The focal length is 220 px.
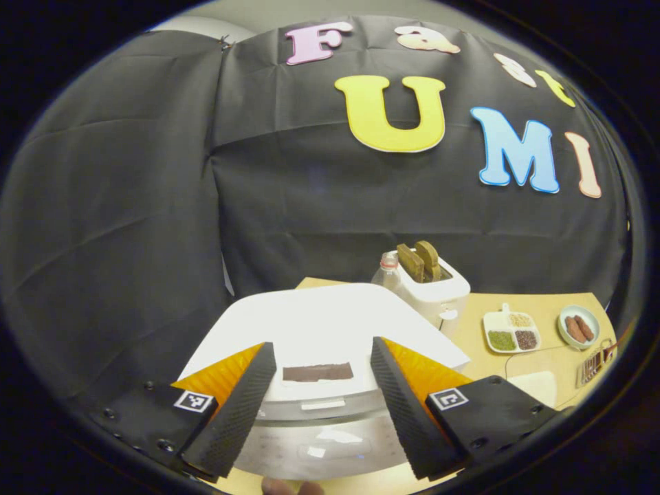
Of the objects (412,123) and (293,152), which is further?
(293,152)

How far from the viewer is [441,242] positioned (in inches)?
26.33

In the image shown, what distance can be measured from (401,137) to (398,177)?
0.157 m

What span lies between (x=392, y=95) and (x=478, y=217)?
55.4 centimetres

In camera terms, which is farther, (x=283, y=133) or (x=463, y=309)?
(x=283, y=133)

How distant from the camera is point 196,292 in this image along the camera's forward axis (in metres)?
0.734

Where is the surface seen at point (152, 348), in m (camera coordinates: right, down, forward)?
(-0.630, 0.407, 0.508)

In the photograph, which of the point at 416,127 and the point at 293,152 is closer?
the point at 416,127

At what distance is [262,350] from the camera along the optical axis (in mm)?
130

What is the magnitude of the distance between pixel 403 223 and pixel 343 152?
0.330 meters

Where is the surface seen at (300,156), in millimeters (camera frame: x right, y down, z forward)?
(-102, -363, 703)

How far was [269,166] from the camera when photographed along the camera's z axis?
0.743 meters

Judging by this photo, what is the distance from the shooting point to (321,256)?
80.2 centimetres

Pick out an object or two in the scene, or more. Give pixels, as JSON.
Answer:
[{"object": "white rice cooker", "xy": [320, 330]}]

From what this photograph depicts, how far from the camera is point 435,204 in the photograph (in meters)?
0.638

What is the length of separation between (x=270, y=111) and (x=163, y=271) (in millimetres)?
784

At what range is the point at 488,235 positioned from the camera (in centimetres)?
60.9

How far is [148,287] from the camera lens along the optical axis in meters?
0.541
